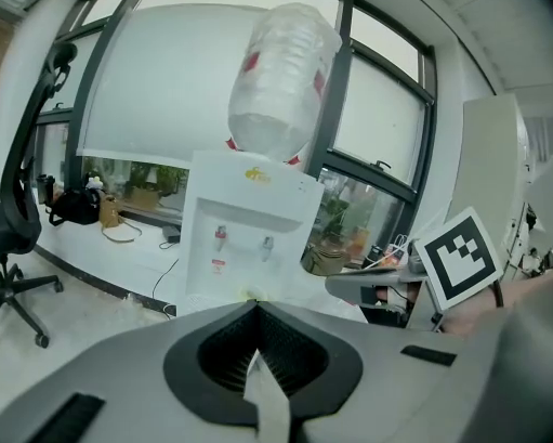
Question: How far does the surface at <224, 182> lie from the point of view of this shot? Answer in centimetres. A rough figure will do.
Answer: Maybe 32 centimetres.

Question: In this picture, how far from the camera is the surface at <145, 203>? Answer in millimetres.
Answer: The camera is 948 millimetres from the surface at <145, 203>.

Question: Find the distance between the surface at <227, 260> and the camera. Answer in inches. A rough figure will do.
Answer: Somewhere near 16 inches.

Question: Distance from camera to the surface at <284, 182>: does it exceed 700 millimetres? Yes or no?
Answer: no

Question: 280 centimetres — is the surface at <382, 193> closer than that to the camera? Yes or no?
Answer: yes

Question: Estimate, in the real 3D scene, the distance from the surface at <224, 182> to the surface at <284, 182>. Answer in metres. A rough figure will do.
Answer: About 0.13 metres, straight-line.

